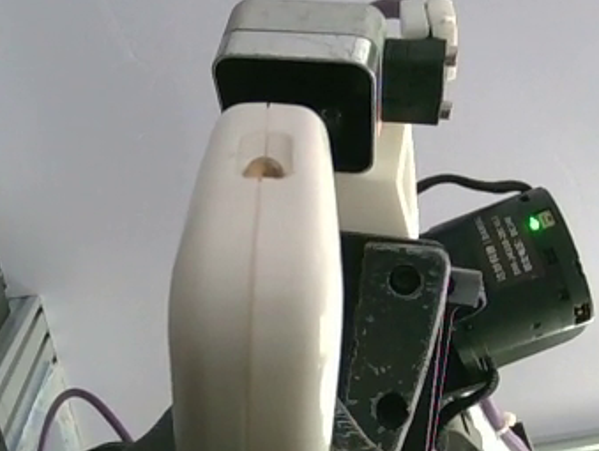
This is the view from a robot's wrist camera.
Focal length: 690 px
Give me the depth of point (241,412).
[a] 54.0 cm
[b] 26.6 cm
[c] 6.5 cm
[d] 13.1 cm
c
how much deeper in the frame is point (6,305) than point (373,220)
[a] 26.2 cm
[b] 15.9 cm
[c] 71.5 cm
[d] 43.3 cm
d
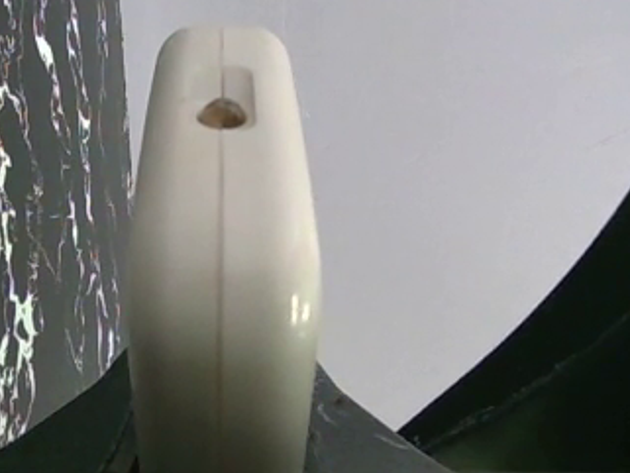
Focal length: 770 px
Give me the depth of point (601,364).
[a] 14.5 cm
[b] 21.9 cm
a
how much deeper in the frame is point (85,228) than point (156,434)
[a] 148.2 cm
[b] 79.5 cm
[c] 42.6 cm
c
